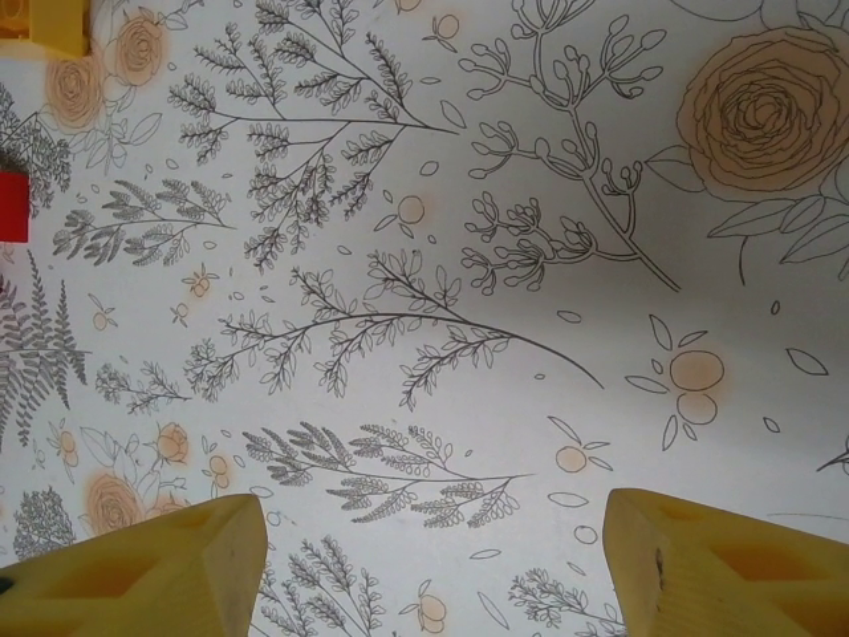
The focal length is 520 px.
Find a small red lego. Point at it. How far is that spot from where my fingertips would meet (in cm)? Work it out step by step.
Where the fingertips would meet: pixel (435, 515), depth ~ 9.3 cm
Small red lego: pixel (13, 182), depth ~ 23.9 cm
Forward = object depth - fingertip depth = 23.9 - 9.3 = 14.6 cm
Right of the fingertips ~ -19.5 cm
Down from the fingertips ~ -9.9 cm
Straight-line distance = sqrt(forward**2 + right**2 + down**2) = sqrt(14.6**2 + (-19.5)**2 + (-9.9)**2) = 26.3 cm
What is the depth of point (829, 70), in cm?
11.8
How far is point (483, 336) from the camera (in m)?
0.158
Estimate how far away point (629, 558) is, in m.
0.084
